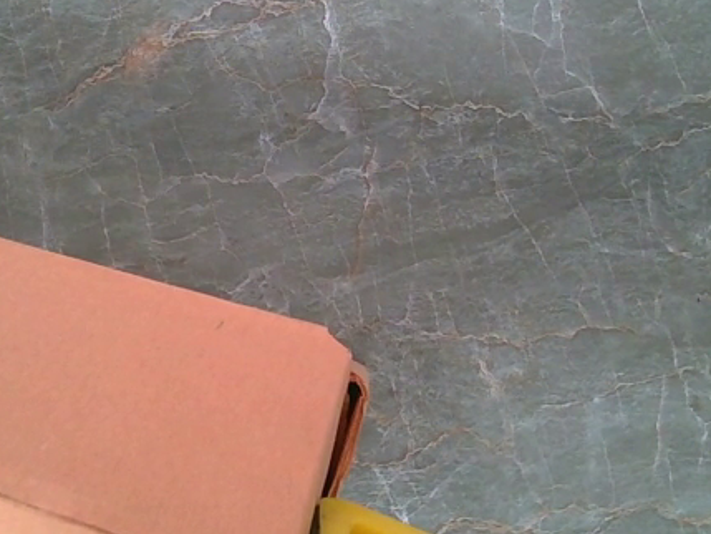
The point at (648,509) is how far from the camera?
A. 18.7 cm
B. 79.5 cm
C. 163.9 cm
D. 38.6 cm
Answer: A
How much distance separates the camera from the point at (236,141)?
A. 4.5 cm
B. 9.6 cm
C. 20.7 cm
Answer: C
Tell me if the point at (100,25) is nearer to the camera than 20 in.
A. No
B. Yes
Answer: B
